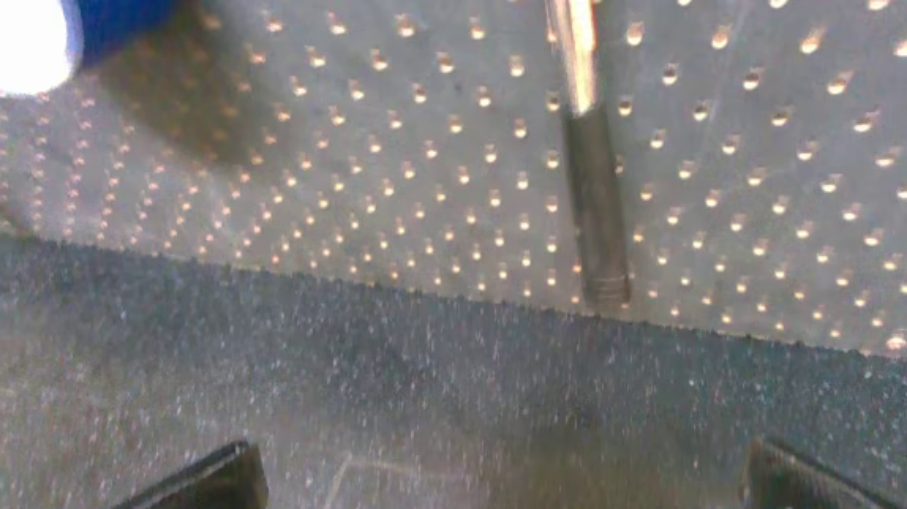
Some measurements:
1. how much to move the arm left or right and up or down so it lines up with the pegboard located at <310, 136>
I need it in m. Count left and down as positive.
[0.088, -0.025]
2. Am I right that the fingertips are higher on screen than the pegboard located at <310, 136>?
no
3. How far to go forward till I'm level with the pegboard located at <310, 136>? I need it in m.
0.158
